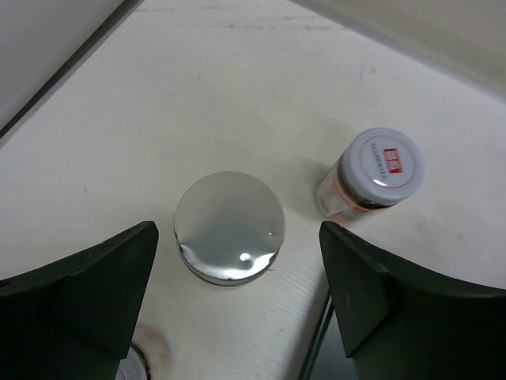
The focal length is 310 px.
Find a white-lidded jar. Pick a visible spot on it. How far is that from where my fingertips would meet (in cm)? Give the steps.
Where the fingertips would meet: pixel (237, 228), depth ≈ 14.9 cm
White-lidded jar: pixel (380, 170), depth ≈ 23.4 cm
Forward = object depth - fingertip depth = 23.4 - 14.9 = 8.5 cm
Right of the fingertips ≈ 10.6 cm
Down from the fingertips ≈ -3.5 cm
Distance = √(forward² + right² + down²) = √(8.5² + 10.6² + (-3.5)²) = 14.0 cm
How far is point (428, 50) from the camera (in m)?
0.412
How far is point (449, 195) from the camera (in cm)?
33.7
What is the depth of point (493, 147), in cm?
36.2
